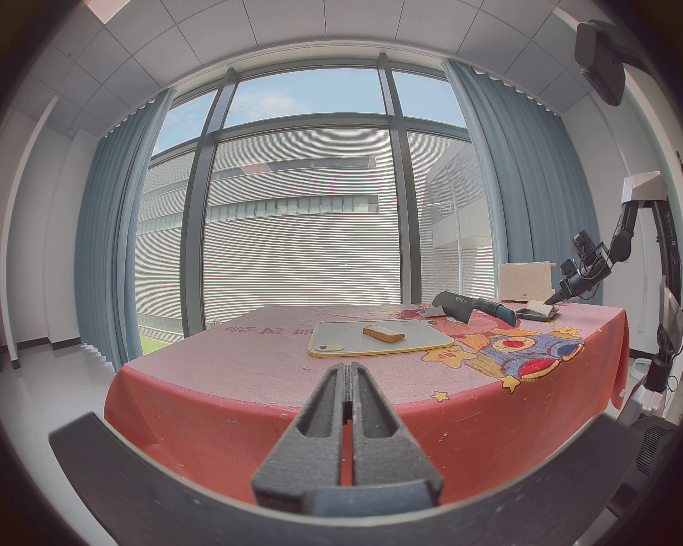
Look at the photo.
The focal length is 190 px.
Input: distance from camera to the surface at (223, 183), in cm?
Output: Approx. 117.2 centimeters
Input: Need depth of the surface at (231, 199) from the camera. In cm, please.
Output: Approx. 116.8 centimeters
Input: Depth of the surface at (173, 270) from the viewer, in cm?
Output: Approx. 114.2 centimeters
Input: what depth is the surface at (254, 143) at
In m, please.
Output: Approx. 1.160 meters
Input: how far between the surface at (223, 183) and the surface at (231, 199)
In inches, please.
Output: Approx. 6.9 inches
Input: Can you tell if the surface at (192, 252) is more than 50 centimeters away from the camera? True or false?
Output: True
